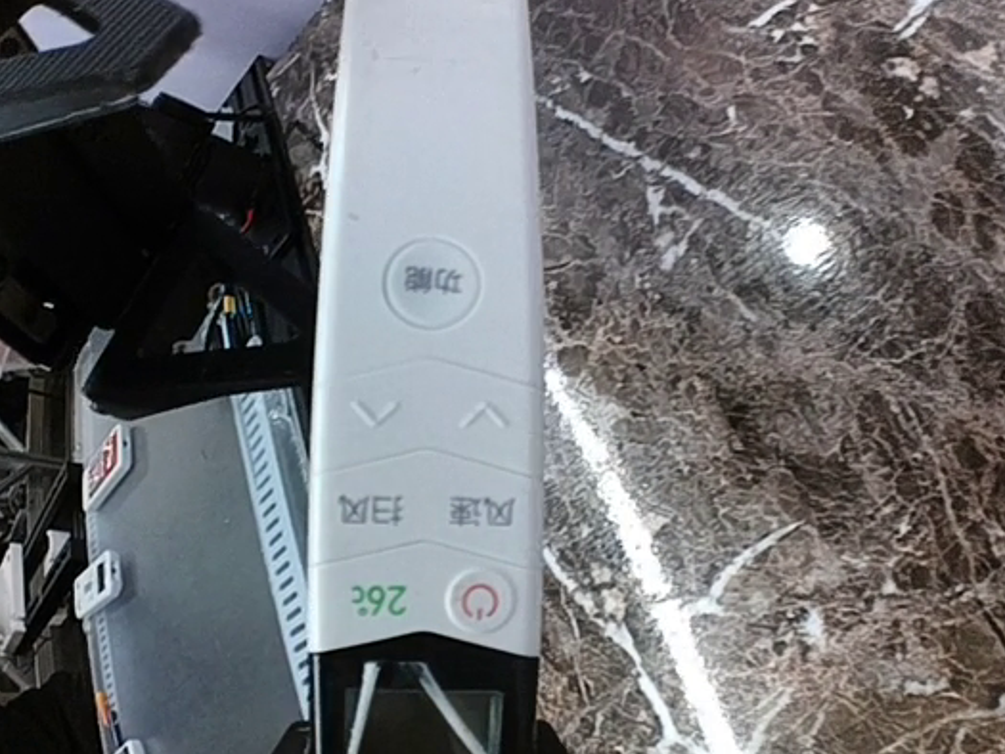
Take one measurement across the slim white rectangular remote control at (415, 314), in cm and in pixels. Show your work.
True size: about 2.8 cm
Opposite edges: (320, 314), (542, 316)
Size in the image = sqrt((542 - 320)^2 + (316 - 314)^2) = 222 px
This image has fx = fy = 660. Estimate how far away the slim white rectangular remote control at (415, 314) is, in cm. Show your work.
Depth = focal length * true size / size in the image = 660 * 2.8 / 222 = 8.3 cm
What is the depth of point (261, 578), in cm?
43.6
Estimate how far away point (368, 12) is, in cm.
8.7
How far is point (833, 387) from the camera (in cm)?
20.7
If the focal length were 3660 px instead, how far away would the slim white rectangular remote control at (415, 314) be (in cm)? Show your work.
Depth = focal length * true size / size in the image = 3660 * 2.8 / 222 = 46.2 cm
